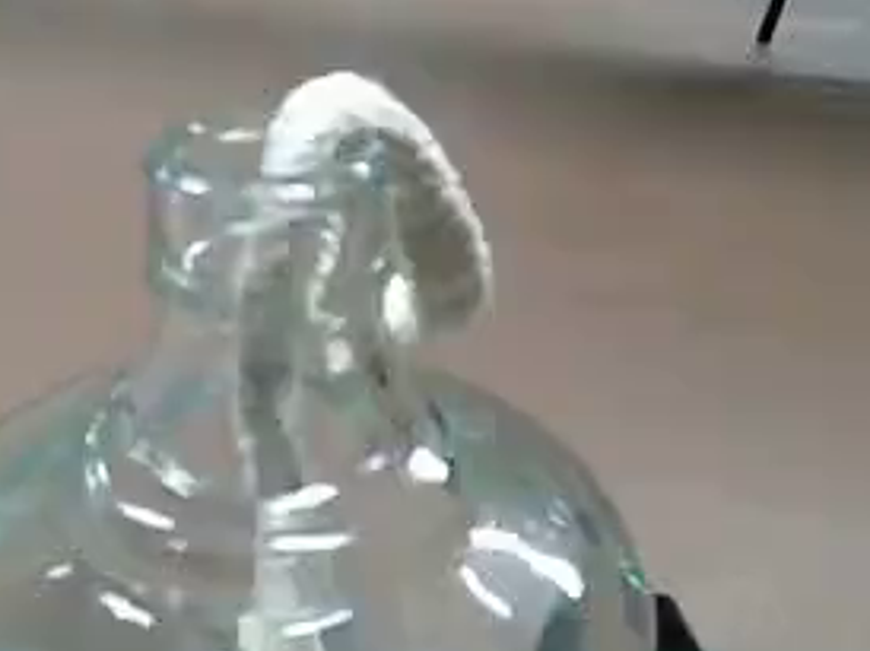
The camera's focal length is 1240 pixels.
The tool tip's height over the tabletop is 23 millimeters.
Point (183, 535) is 61 millimeters above the tabletop.
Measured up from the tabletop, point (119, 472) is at 63 millimeters.
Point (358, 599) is 57 millimeters above the tabletop.
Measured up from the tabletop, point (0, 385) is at 0 millimeters.
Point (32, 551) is 57 millimeters above the tabletop.
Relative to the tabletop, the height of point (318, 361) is 72 millimeters.
